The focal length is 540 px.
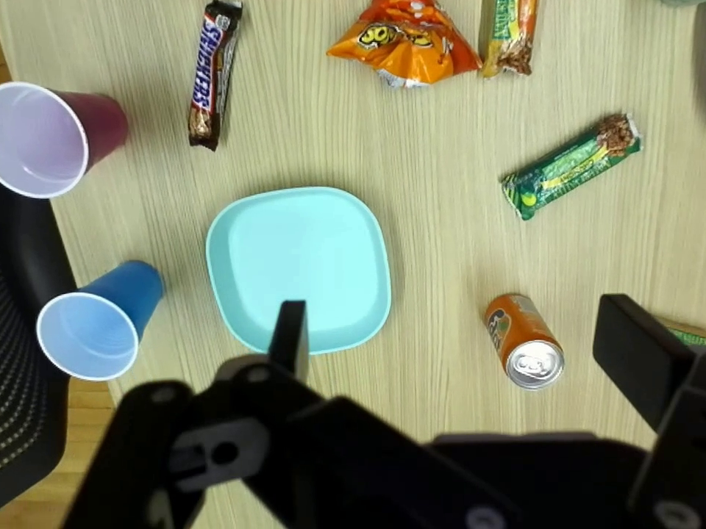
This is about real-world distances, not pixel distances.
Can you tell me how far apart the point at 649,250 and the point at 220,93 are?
1.511ft

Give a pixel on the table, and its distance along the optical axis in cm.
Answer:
[435,148], 53.6 cm

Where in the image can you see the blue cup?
(106, 319)

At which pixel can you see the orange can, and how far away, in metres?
(522, 342), 0.493 metres

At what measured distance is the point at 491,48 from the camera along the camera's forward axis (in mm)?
482

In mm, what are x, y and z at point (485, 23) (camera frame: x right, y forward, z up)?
(121, 495, 220)

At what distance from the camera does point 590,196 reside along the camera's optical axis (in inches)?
21.54

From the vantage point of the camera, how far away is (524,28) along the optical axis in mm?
472

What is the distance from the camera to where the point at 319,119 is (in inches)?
20.89

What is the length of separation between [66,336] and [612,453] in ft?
1.667

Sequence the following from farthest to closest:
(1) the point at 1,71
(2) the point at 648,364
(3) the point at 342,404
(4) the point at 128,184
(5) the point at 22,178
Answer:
(1) the point at 1,71 > (4) the point at 128,184 > (5) the point at 22,178 > (2) the point at 648,364 > (3) the point at 342,404

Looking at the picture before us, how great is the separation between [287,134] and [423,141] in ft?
0.446

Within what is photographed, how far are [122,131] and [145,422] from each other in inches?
19.38

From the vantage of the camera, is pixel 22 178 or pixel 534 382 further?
pixel 534 382

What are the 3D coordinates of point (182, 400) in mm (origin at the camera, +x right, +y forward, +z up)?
(-34, 106, -27)

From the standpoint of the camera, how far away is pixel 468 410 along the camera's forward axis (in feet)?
2.106

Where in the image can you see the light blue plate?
(301, 256)

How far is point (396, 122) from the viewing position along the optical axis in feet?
1.734

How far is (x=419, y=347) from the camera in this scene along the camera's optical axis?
61.6 cm

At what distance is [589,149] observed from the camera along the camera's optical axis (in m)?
0.508

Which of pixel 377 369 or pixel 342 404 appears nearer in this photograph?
pixel 342 404
